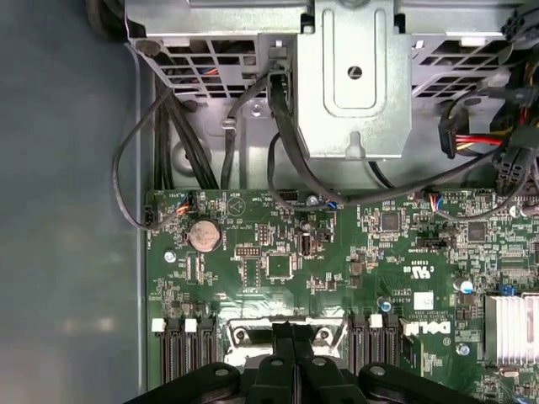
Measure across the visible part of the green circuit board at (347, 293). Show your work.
Actual size ~ 22.5 cm
Opposite edges: (147, 286), (483, 299)
Apparent size = sqrt((483 - 147)**2 + (299 - 286)**2) = 336 px
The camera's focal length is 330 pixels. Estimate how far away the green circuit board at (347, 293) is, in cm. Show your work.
Distance = focal length * actual size / apparent size = 330 * 22.5 / 336 = 22.1 cm
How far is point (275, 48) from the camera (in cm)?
15.2
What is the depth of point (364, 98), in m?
0.139
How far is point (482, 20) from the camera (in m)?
0.141
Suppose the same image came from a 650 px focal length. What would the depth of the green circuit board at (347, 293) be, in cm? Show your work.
Distance = focal length * actual size / apparent size = 650 * 22.5 / 336 = 43.5 cm
